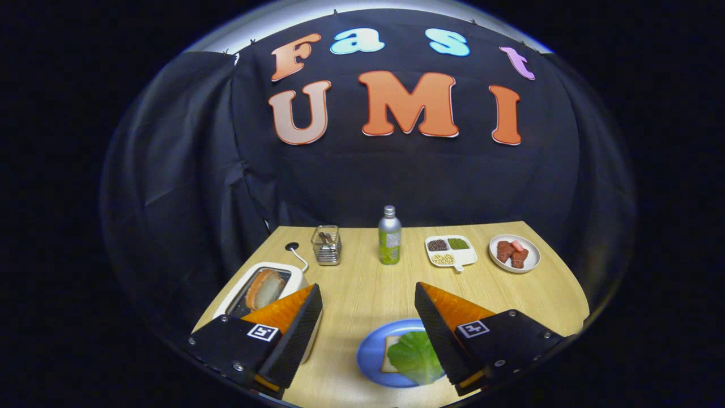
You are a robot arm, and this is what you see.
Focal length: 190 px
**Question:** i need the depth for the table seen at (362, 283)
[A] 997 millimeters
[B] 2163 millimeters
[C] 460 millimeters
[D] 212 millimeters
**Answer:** C

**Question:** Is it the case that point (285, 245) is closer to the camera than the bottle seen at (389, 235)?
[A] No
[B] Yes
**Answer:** A

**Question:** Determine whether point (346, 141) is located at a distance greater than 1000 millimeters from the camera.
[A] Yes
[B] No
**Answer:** B

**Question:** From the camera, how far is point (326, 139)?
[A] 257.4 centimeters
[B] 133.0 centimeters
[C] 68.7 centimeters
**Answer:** C

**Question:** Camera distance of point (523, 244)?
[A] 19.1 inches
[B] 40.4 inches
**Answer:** A

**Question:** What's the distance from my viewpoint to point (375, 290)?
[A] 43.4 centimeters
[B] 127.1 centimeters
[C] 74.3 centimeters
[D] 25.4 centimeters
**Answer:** A

